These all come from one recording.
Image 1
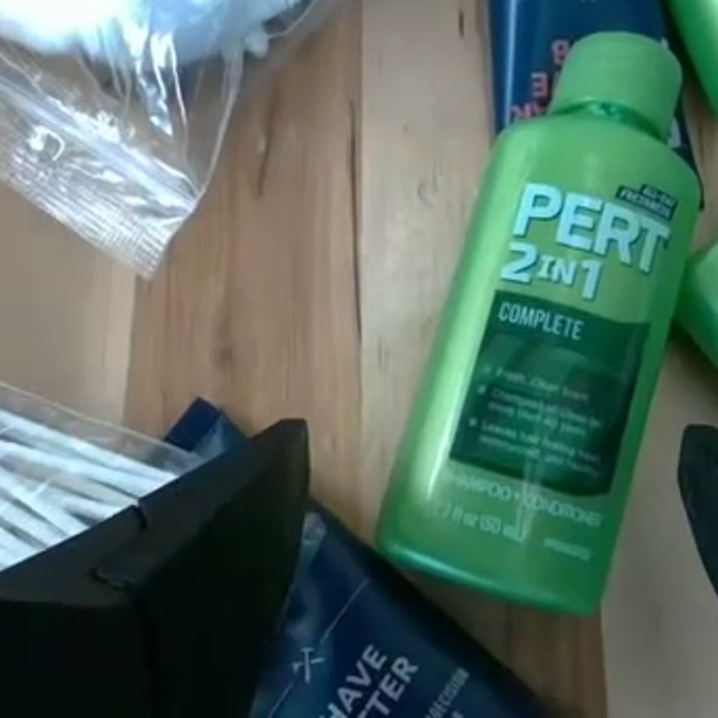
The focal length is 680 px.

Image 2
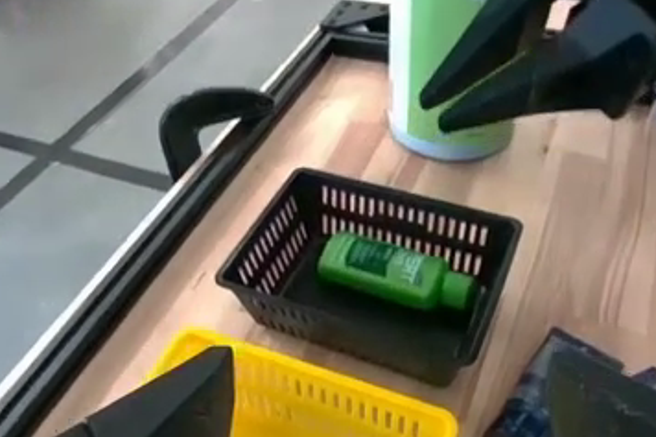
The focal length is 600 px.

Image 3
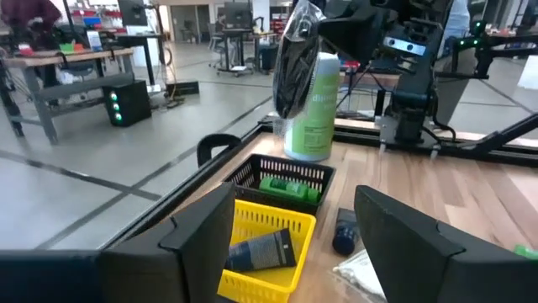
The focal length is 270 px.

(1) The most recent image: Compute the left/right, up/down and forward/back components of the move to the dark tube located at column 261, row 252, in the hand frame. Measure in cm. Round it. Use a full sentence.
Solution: To touch the dark tube located at column 261, row 252, the robot must shift its gripper 2 centimeters to the left, 16 centimeters down and 17 centimeters forward.
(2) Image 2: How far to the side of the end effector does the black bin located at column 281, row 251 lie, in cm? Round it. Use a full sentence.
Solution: To be in line with the black bin located at column 281, row 251, the fingertips should slide 5 centimeters to the left.
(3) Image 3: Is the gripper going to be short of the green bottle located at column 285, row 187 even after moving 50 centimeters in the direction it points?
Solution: No
